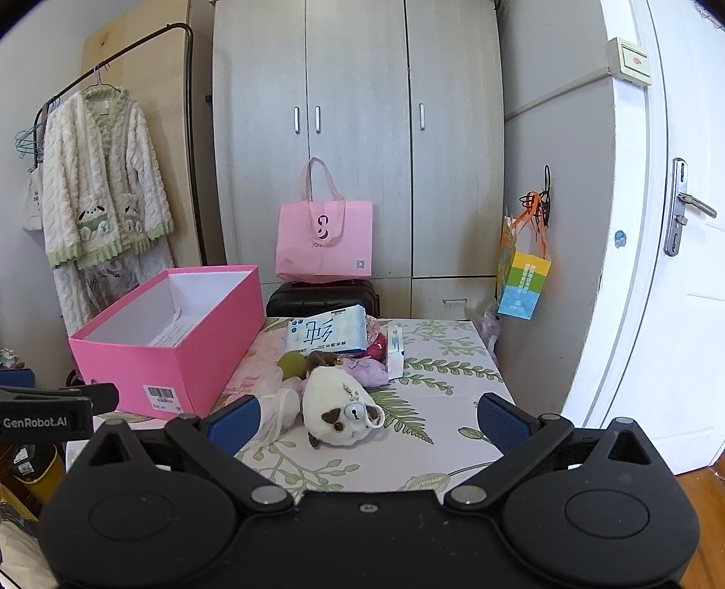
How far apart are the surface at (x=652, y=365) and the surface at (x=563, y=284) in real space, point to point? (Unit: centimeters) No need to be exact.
33 centimeters
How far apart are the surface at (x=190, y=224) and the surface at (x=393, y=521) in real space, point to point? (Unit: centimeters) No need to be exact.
146 centimeters
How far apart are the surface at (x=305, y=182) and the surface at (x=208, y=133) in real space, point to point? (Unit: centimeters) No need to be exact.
58 centimeters
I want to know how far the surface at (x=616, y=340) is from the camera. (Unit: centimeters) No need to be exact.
62 centimeters
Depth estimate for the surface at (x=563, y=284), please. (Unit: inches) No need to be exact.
29 inches
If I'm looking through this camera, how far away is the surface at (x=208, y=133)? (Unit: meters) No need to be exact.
1.17 meters
